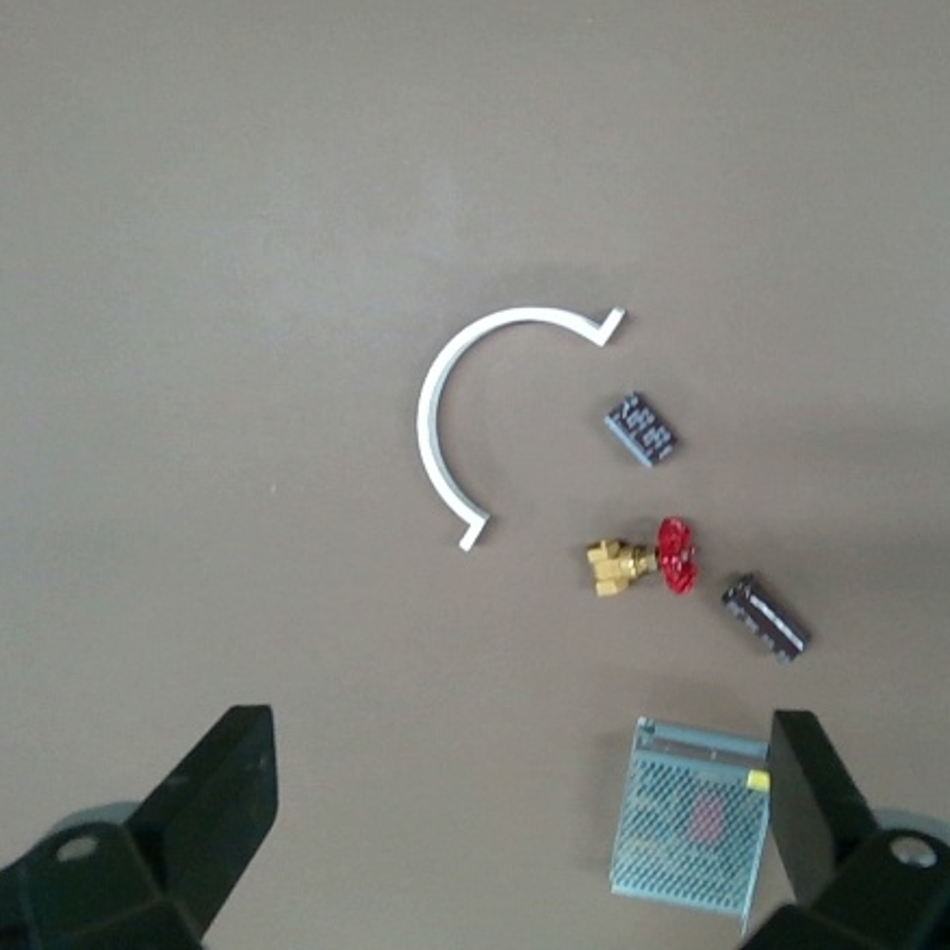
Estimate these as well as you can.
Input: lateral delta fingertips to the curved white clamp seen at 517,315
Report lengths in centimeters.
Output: My estimate is 3.0 cm left.
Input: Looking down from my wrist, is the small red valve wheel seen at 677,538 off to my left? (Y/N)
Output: N
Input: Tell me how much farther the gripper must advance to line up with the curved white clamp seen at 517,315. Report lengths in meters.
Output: Estimated 0.428 m.
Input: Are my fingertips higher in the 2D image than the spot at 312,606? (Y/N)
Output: N.
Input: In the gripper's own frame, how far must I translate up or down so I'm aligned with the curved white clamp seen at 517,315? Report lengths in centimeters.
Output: The gripper should go 11.0 cm up.
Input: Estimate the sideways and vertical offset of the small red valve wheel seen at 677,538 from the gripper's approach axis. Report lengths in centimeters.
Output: You'd move 7.8 cm right and 4.0 cm down.
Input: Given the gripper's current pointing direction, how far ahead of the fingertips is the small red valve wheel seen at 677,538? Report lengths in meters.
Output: Estimated 0.397 m.
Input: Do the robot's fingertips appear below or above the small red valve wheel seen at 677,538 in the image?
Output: In the image, the robot's fingertips are below the small red valve wheel seen at 677,538.
